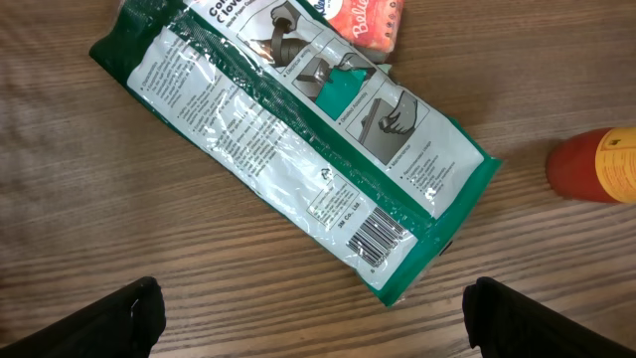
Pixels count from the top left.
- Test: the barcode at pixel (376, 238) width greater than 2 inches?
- No.
